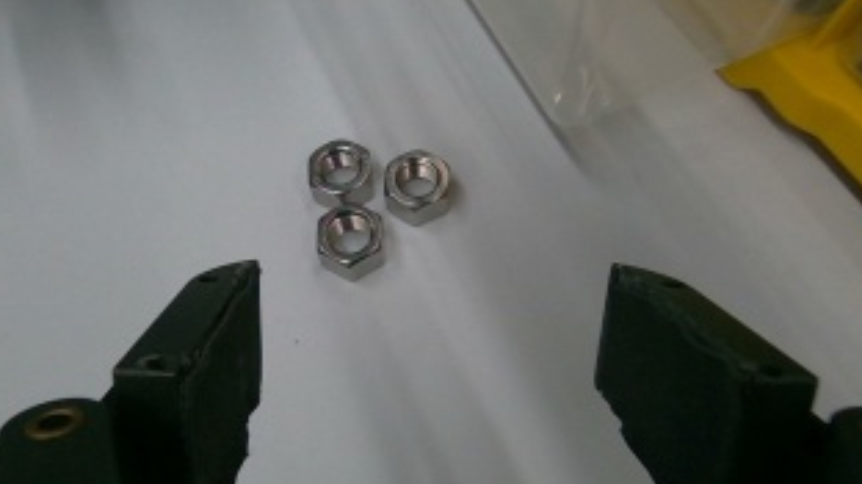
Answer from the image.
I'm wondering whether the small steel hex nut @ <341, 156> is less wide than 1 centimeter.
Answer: No
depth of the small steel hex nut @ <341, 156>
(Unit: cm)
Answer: Roughly 21 centimeters
